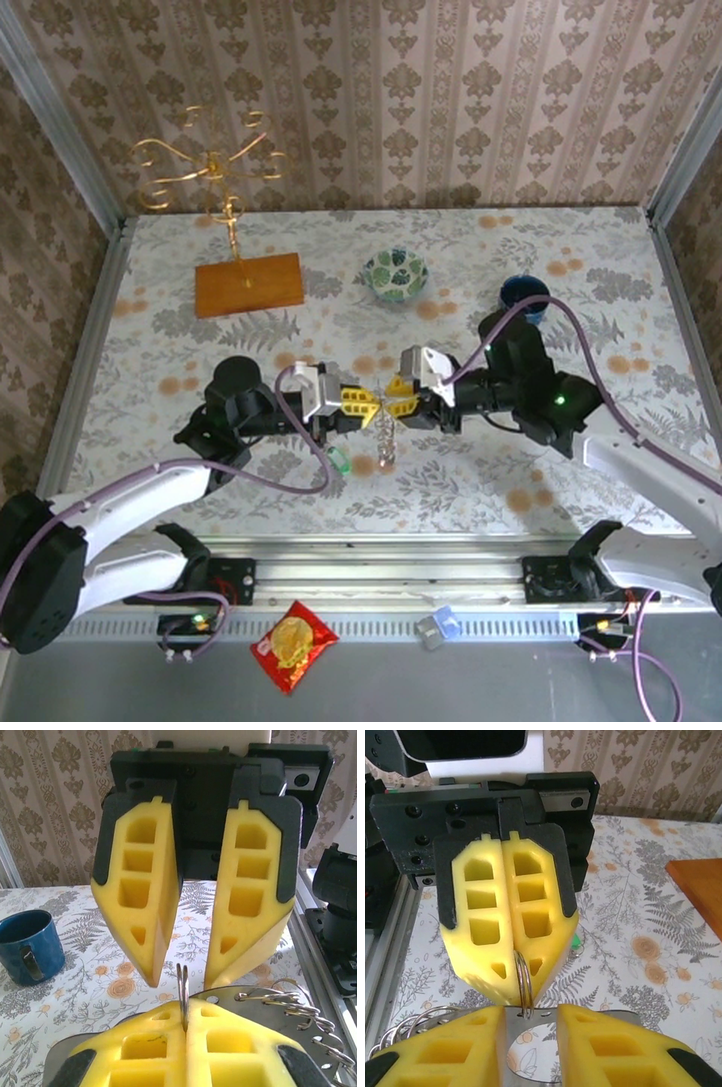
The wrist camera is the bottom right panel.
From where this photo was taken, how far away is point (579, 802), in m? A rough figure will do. 0.14 metres
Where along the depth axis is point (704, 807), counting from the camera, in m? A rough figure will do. 0.76 metres
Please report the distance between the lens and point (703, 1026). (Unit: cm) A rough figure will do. 35 centimetres
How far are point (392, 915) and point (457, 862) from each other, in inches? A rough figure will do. 13 inches
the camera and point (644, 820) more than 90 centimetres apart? no
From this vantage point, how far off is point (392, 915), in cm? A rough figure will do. 39 centimetres
